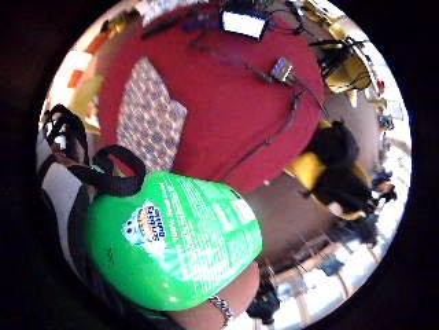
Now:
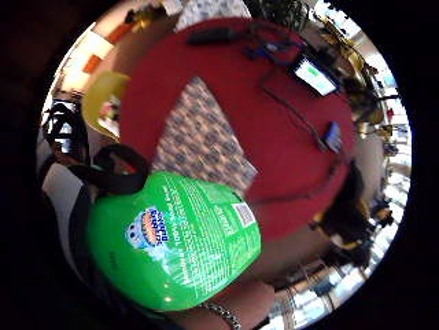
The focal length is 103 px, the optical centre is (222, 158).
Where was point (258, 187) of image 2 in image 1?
[196, 131]
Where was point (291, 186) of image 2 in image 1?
[236, 127]
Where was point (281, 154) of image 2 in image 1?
[216, 95]
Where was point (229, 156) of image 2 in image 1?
[163, 104]
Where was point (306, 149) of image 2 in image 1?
[248, 87]
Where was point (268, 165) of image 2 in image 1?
[203, 108]
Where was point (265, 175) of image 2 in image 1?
[202, 118]
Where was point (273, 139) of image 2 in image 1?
[205, 84]
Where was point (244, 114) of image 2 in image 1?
[178, 72]
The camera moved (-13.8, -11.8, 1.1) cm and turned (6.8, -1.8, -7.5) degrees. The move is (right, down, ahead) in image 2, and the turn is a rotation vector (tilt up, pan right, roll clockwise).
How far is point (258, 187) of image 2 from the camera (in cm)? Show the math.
Match in image 1: (196, 131)
Lens distortion: small
Without the rotation = (196, 131) rotated by (-6.8, 1.8, 7.5) degrees = (203, 141)
Shift in x = 203 - 258 = -55 px
Pixels from centre = 203 - 222 = -19 px
Depth = (focal length * move right - pixels from centre * move ahead) / shift = (103 * (-13.8) - (-19) * 1.1) / (-55) = (-1421.4 - (-20.9)) / (-55) = -1400.5 / (-55) = 25.5 cm
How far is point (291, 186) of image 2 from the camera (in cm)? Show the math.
Match in image 1: (236, 127)
Lens distortion: too large to triangulate
Depth: about 24.5 cm
